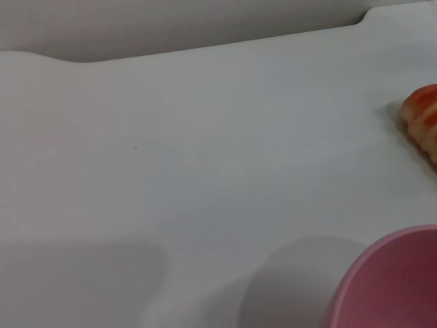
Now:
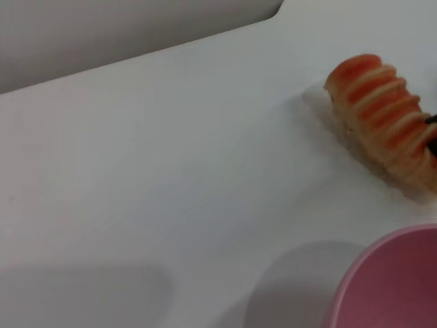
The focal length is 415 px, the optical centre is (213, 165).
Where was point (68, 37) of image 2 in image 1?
[182, 18]
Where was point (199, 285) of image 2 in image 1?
[284, 245]
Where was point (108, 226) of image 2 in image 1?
[210, 183]
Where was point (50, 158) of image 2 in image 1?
[163, 119]
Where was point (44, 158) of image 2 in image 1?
[158, 118]
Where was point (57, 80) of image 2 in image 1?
[169, 54]
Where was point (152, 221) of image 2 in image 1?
[246, 186]
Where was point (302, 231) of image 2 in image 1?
[375, 217]
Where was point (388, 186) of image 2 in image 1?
out of view
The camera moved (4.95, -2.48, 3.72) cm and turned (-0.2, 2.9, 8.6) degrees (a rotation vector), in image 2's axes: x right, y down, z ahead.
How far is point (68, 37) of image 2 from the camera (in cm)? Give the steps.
Match in image 1: (182, 18)
Lens distortion: small
With the camera's turn undone = (182, 18) rotated by (0.2, -2.9, -8.6) degrees = (139, 23)
Parallax in x = 139 - 68 = 71 px
Pixels from centre = 139 - 213 = -74 px
Depth = (focal length · move right - pixels from centre · move ahead) / parallax = (415 · 4.95 - (-74) · 3.72) / 71 = (2054.25 - (-275.28)) / 71 = 2329.53 / 71 = 32.8 cm
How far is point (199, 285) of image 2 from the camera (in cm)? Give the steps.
Match in image 1: (284, 245)
Lens distortion: small
With the camera's turn undone = (284, 245) rotated by (0.2, -2.9, -8.6) degrees = (274, 233)
Parallax in x = 274 - 199 = 75 px
Pixels from centre = 274 - 213 = 61 px
Depth = (focal length · move right - pixels from centre · move ahead) / parallax = (415 · 4.95 - 61 · 3.72) / 75 = (2054.25 - 226.92) / 75 = 1827.33 / 75 = 24.4 cm
